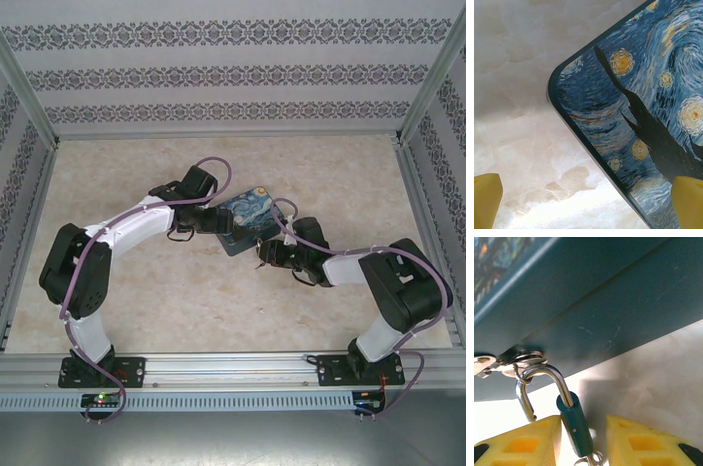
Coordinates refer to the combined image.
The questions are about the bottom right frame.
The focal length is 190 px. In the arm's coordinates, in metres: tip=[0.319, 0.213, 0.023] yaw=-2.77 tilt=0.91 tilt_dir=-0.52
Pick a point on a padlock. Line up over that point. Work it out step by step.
Padlock: pixel (575, 427)
Spot straight below the gripper: (584, 424)
Error right in the picture ≈ 0.001 m
Error up in the picture ≈ 0.000 m
Picture right, in the arm's axes = (cos(yaw), sin(yaw)) = (cos(-2.77), sin(-2.77)) = (-0.932, -0.363)
Picture up, in the arm's axes = (-sin(yaw), cos(yaw)) = (0.363, -0.932)
Move = error right × picture right + error up × picture up = 0.001 × (-0.932, -0.363) + 0.000 × (0.363, -0.932) = (-0.001, 0.000) m
Target = tip + move = (0.319, 0.213) + (-0.001, 0.000) = (0.318, 0.213) m
Length of the move = √((-0.001)² + 0.000²) = 0.001 m
Already lined up (within 0.02 m)? 0.001 < 0.02, so yes
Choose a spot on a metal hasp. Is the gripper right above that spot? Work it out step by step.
Metal hasp: pixel (518, 356)
Spot straight below the gripper: (584, 424)
Error right in the picture ≈ -0.003 m
Error up in the picture ≈ 0.029 m
Picture right, in the arm's axes = (cos(yaw), sin(yaw)) = (cos(-2.77), sin(-2.77)) = (-0.932, -0.363)
Picture up, in the arm's axes = (-sin(yaw), cos(yaw)) = (0.363, -0.932)
Move = error right × picture right + error up × picture up = -0.003 × (-0.932, -0.363) + 0.029 × (0.363, -0.932) = (0.013, -0.026) m
Target = tip + move = (0.319, 0.213) + (0.013, -0.026) = (0.332, 0.187) m
Length of the move = √(0.013² + (-0.026)²) = 0.029 m
Lined up (within 0.02 m)? 0.029 ≥ 0.02, so no
